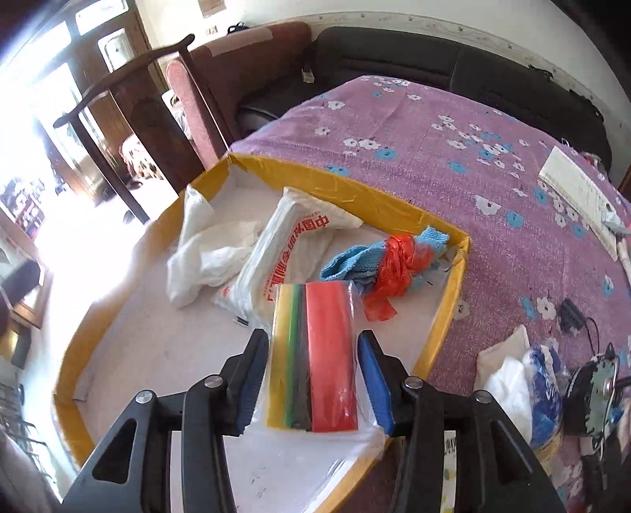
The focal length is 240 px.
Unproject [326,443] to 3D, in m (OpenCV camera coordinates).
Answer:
(0.009, 0.103, 0.120)

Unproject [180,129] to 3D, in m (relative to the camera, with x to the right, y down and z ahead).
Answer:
(-0.379, -0.411, 0.532)

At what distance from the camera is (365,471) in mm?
80

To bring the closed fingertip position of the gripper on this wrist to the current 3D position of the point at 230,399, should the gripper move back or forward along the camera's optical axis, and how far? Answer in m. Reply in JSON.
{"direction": "back", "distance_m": 0.060}

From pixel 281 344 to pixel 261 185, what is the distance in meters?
0.165

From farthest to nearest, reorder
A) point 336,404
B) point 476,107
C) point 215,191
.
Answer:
point 476,107, point 215,191, point 336,404

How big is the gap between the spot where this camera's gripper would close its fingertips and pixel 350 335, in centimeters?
2.5

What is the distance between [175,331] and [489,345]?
0.240m

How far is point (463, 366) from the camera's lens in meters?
0.132

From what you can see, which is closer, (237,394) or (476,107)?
(237,394)

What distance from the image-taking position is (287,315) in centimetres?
12.0

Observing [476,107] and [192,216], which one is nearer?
[192,216]

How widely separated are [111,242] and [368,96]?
201.9 centimetres

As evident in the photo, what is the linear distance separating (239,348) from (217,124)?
0.737 metres

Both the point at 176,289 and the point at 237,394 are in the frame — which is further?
the point at 176,289

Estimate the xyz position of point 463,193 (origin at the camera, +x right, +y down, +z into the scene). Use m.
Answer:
(0.152, -0.079, 0.198)

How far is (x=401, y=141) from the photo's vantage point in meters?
0.262

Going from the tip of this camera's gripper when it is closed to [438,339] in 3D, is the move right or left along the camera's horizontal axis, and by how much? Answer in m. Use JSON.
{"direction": "right", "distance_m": 0.064}

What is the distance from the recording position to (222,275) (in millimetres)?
169

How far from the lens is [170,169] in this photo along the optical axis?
1.869ft

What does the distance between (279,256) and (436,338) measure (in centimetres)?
10.7

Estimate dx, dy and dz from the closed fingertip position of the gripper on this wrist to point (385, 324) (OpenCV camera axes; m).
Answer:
(0.047, -0.003, 0.019)

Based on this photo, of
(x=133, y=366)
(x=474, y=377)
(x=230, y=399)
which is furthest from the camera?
(x=133, y=366)

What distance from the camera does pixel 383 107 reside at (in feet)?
1.040

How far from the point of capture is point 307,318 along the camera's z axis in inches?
4.59

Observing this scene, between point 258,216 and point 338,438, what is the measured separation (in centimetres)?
18.8

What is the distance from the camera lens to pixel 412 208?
0.152 m
